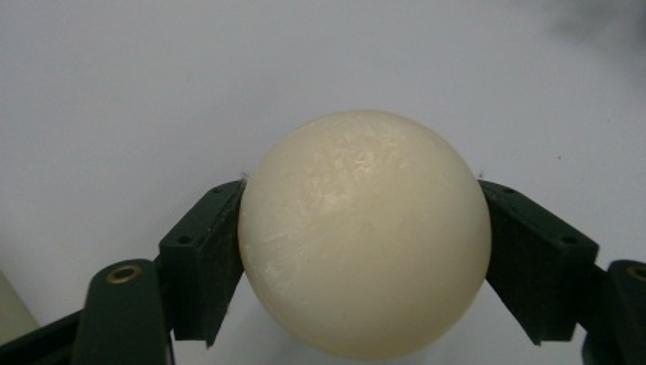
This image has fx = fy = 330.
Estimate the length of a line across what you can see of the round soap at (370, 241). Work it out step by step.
Real size ~ 6.1 cm
Edges: (275, 146), (453, 323)
Apparent size = sqrt((453 - 275)**2 + (323 - 146)**2) = 251 px
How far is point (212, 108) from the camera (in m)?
0.20
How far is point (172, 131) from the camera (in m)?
0.19
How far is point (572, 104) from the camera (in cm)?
19.6
